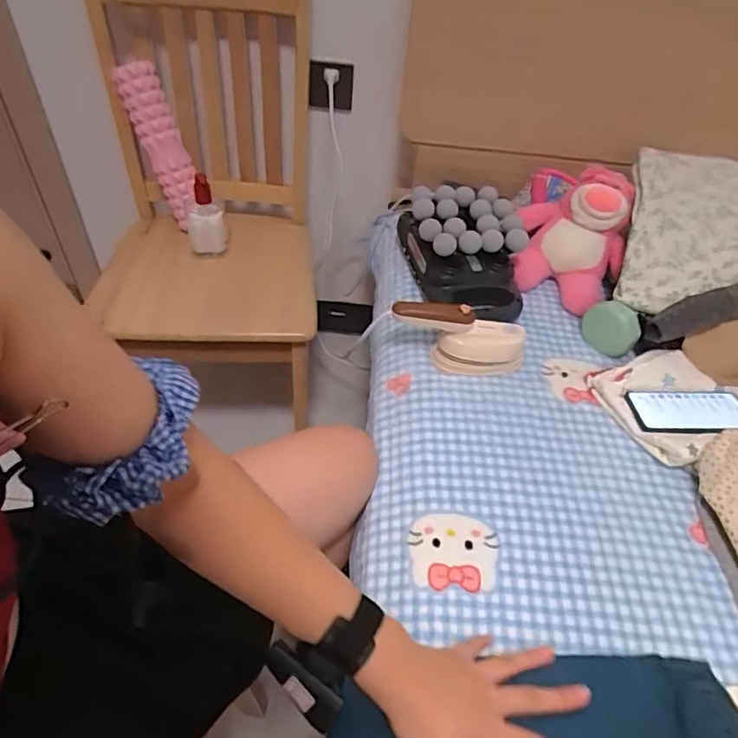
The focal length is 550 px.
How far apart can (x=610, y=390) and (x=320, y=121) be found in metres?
0.735

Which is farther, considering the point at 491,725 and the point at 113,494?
the point at 491,725

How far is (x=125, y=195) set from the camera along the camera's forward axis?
1.090 m

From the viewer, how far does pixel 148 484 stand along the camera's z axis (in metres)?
0.326

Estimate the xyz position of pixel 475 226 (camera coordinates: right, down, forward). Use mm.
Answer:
(167, -224, 861)

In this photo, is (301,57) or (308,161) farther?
(308,161)

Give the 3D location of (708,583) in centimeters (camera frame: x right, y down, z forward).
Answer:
(38.4, 24.2, 61.9)

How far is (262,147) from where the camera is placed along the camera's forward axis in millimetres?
1086

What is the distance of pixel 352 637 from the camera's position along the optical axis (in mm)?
397

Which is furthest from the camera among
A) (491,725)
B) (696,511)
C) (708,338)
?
(708,338)

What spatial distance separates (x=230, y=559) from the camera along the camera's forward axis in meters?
0.399

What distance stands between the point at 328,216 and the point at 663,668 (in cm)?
100.6

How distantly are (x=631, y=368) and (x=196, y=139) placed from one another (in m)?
0.895

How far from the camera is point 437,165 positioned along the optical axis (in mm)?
1027

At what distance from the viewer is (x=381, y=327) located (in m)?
0.887

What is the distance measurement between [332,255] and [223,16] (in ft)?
1.718

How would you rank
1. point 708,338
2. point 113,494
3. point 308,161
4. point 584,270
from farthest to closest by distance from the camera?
1. point 308,161
2. point 584,270
3. point 708,338
4. point 113,494

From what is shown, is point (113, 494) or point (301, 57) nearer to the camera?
point (113, 494)

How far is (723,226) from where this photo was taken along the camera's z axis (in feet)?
2.751

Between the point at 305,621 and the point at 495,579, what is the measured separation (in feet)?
0.917

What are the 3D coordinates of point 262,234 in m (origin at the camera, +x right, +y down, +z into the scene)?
(-0.224, -0.282, 1.149)

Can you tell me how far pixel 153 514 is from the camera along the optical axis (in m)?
0.402

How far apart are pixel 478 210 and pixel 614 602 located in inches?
23.38
